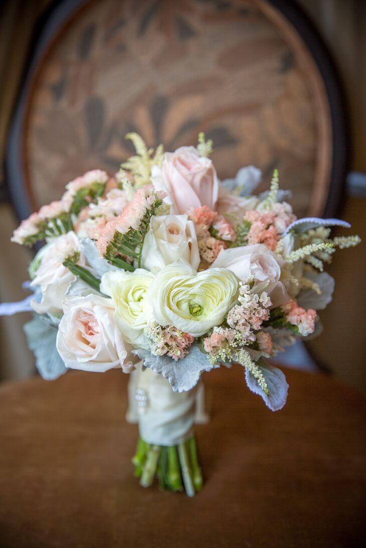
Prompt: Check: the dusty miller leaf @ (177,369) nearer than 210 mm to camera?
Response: No

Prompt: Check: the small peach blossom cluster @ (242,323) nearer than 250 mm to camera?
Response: No

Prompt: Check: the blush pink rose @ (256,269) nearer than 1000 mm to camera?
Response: Yes

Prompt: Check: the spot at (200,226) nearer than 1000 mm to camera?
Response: Yes

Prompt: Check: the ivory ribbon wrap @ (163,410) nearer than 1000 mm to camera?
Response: Yes

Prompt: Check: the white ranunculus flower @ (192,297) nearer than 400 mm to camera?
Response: No

